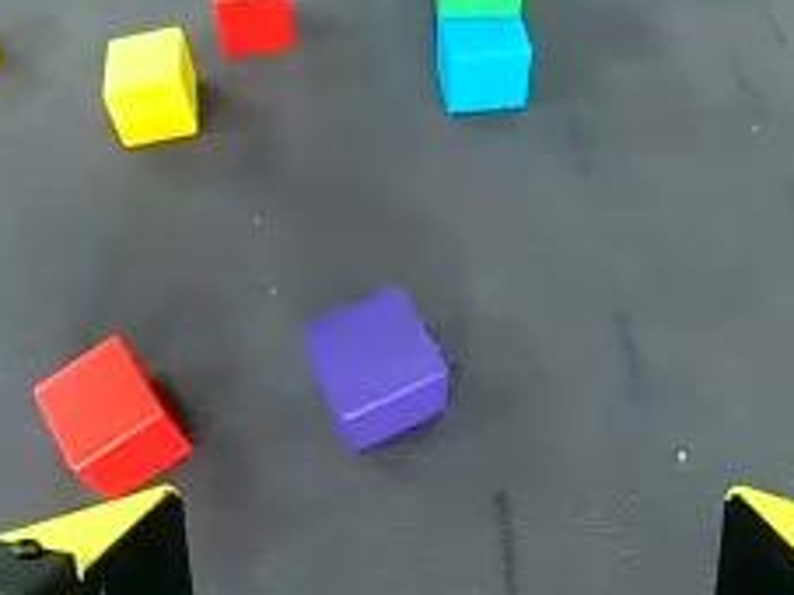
Seen from the camera, in which direction would pushing the red cube near [113, 425] sideways never bring it nearer to the purple cube near [383, 372]: right or left?

left

Is the purple cube near [383, 372] the wrong answer to 'which is more to the left in this image, the purple cube near [383, 372] or the red cube near [113, 425]?'

yes

